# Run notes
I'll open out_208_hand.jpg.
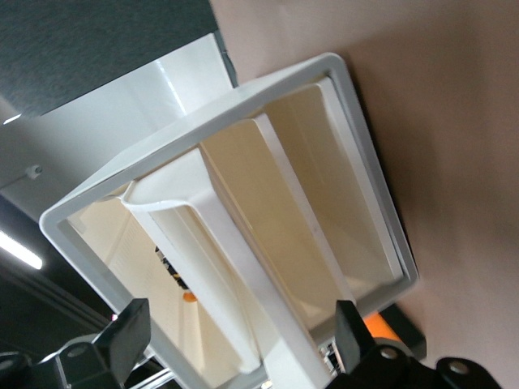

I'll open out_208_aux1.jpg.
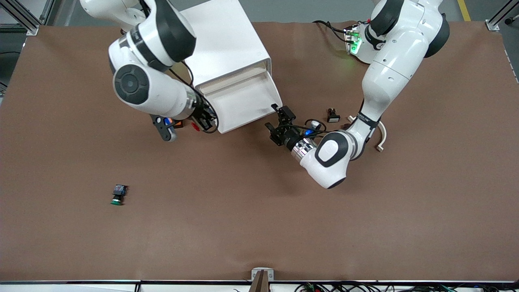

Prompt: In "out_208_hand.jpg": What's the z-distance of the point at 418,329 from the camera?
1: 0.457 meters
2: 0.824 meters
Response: 1

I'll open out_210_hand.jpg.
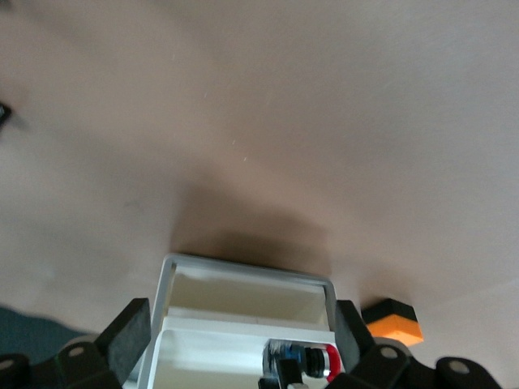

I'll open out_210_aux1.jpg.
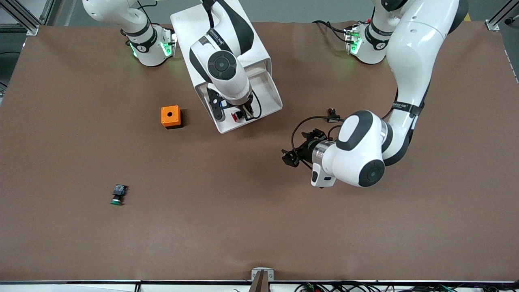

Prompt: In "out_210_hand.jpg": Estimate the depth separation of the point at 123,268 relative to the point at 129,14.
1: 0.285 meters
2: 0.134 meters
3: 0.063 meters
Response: 1

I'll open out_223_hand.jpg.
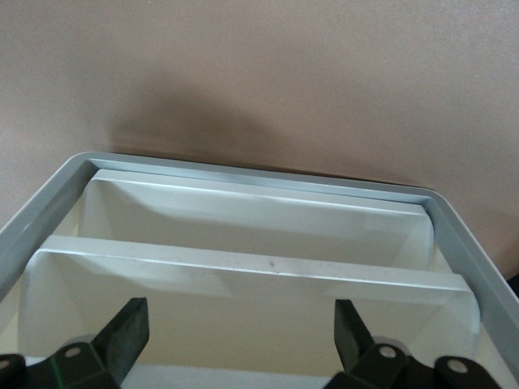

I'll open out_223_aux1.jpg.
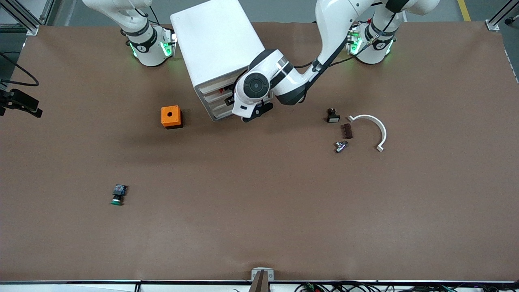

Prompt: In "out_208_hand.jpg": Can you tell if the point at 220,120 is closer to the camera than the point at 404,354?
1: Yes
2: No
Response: 2

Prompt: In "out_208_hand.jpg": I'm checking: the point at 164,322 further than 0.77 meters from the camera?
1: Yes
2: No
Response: 2

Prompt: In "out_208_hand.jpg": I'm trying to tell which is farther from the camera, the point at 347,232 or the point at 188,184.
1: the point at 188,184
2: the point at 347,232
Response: 2

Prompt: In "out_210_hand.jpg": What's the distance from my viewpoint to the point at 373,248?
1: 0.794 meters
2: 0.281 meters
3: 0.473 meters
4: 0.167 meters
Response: 3

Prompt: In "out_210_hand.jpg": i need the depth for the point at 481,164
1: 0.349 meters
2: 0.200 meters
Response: 1

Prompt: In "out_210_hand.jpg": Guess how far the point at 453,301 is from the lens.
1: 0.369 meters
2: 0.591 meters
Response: 2

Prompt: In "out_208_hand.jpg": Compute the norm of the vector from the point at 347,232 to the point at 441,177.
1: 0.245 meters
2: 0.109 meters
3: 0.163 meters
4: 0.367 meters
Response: 1

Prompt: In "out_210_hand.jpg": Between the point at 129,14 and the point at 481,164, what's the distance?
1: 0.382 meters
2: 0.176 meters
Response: 1

